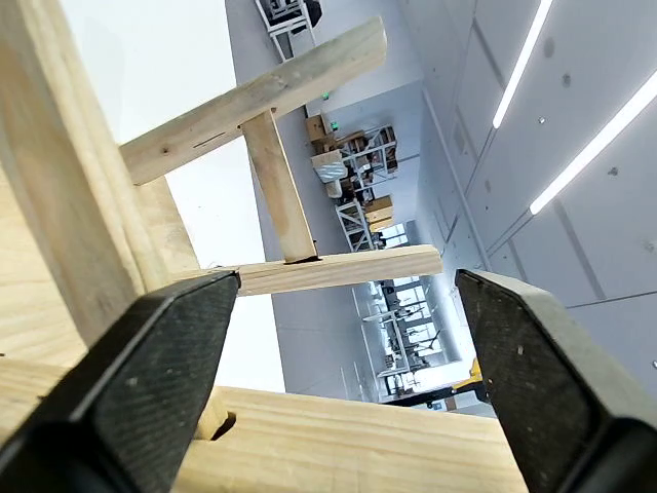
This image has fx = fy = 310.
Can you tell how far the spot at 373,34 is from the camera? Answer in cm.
about 17.0 cm

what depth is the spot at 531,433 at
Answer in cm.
about 6.4 cm

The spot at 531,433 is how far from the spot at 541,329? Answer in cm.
about 2.3 cm

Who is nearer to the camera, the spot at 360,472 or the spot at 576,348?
the spot at 576,348

